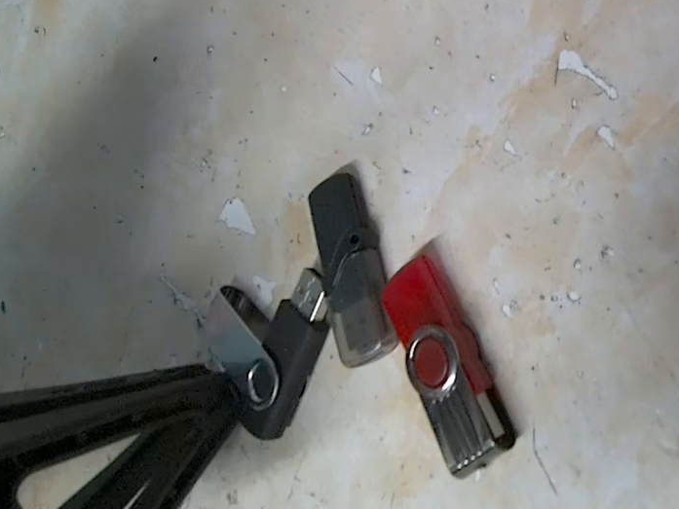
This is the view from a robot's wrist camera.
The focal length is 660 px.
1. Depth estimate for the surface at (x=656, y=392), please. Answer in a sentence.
The surface at (x=656, y=392) sits about 0.142 metres away.
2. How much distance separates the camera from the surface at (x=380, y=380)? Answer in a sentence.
Its depth is about 0.208 metres.
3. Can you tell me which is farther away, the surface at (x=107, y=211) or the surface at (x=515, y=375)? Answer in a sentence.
My answer is the surface at (x=107, y=211).
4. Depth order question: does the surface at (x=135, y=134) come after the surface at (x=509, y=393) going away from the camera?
yes
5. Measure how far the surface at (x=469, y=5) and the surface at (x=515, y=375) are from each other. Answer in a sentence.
They're about 0.099 metres apart.
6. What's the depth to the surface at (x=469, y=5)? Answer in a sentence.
I'd estimate 0.185 metres.
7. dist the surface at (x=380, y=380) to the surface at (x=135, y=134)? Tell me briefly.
roughly 0.160 metres
